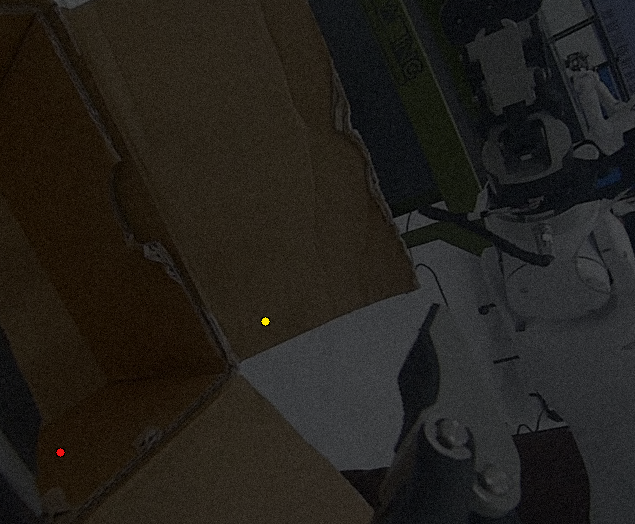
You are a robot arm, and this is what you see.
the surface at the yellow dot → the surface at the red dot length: 15 cm
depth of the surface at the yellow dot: 27 cm
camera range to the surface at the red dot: 24 cm
